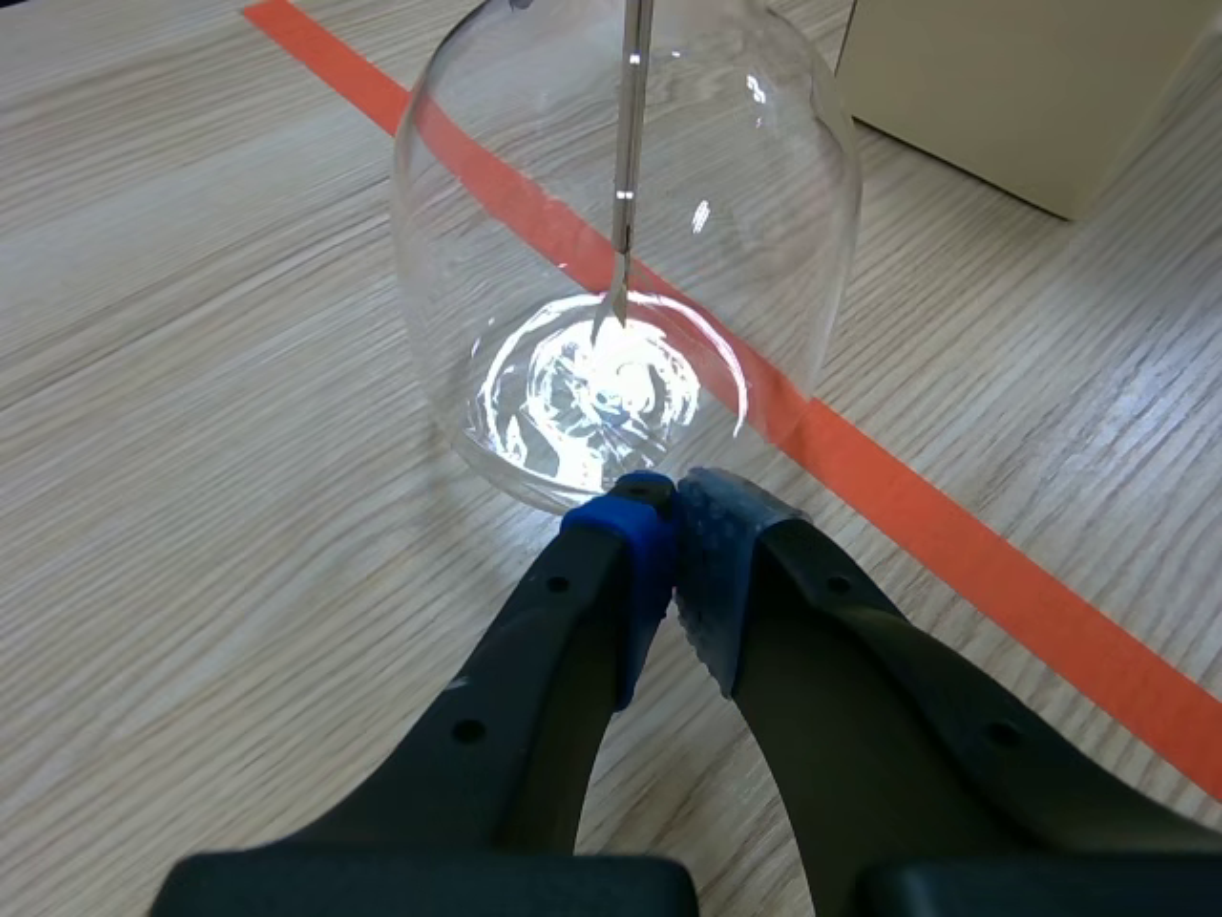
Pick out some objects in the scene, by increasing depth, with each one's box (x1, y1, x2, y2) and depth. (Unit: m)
- red tape strip: [244, 0, 1222, 799], 0.155 m
- beige box: [836, 0, 1222, 218], 0.223 m

